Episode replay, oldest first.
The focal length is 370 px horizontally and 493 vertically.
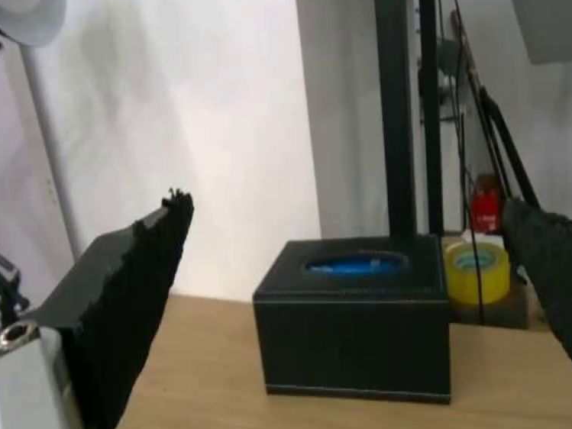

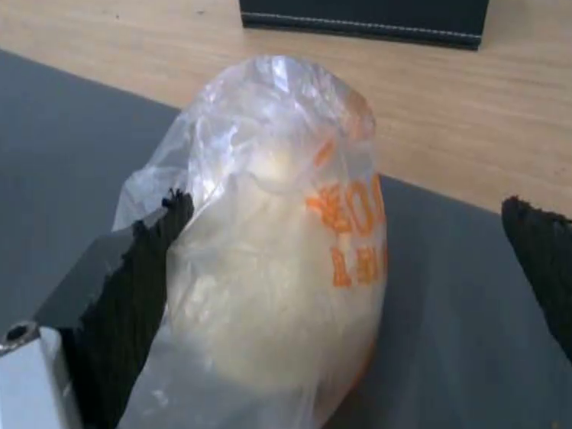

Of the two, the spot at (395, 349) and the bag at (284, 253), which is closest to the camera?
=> the bag at (284, 253)
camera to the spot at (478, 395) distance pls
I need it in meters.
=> 0.131m
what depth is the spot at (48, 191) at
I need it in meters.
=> 0.227m
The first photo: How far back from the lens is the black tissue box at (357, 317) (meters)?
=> 0.369m
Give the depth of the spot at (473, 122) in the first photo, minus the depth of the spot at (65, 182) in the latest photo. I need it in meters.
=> 2.110m
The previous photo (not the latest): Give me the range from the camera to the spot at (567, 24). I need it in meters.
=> 1.223m
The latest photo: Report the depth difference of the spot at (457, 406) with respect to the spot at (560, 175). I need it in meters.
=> -0.057m
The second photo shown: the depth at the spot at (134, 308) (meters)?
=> 0.093m
